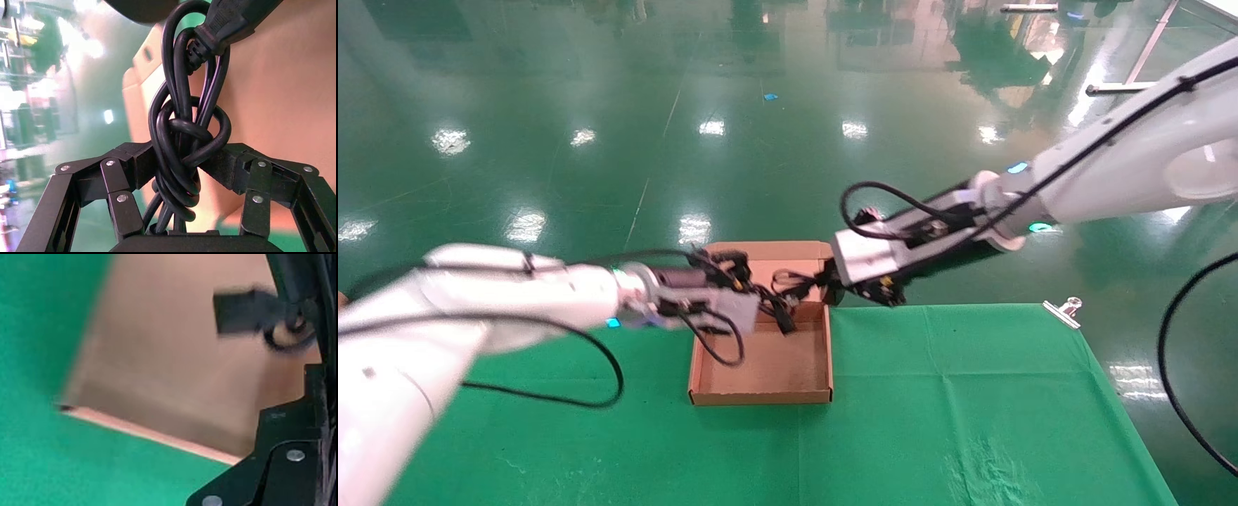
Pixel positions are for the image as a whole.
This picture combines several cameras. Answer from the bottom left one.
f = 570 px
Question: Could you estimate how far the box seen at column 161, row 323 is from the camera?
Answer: About 17.7 in

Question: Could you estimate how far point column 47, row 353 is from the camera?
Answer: About 16.9 in

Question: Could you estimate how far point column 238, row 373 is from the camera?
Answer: About 18.5 in

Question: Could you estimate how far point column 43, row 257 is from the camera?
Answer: About 16.9 in

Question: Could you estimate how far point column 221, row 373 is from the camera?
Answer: About 18.3 in

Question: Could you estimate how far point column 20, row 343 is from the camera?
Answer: About 16.7 in

